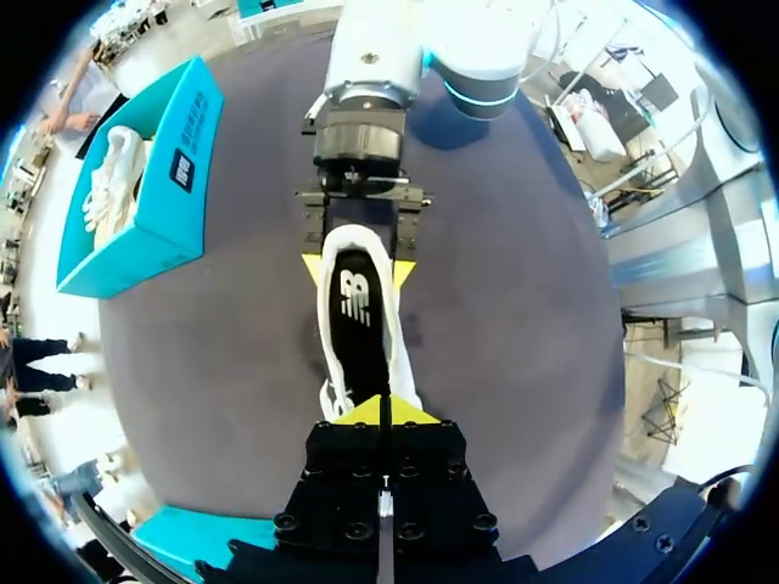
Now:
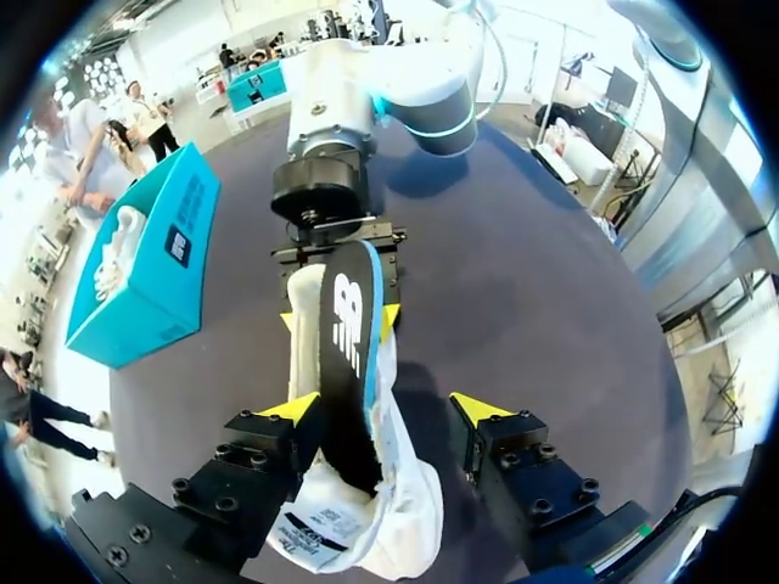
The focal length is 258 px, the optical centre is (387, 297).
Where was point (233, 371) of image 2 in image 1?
[239, 300]
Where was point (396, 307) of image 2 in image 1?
[410, 265]
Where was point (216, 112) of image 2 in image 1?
[215, 14]
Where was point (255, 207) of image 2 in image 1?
[264, 127]
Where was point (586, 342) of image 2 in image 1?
[555, 319]
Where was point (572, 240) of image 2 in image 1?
[568, 226]
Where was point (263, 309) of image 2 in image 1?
[273, 239]
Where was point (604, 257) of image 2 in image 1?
[590, 248]
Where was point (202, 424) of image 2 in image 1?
[207, 352]
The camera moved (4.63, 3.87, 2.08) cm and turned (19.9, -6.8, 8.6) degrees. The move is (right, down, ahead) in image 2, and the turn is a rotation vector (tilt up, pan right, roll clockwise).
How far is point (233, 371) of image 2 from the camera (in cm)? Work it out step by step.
Same point in image 1: (239, 300)
Lens distortion: too large to triangulate
Depth ~ 26.7 cm
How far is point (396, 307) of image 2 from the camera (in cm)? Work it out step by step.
Same point in image 1: (410, 265)
Lens distortion: small
Without the rotation = (410, 265) rotated by (-19.9, 6.8, -8.6) degrees = (444, 350)
Disparity in x = 444 - 396 = 48 px
Pixels from centre = 444 - 387 = 57 px
Depth = (focal length * move right - pixels from centre * move ahead) / disparity = (258 * 4.63 - 57 * 2.08) / 48 = (1194.54 - 118.56) / 48 = 1075.98 / 48 = 22.4 cm
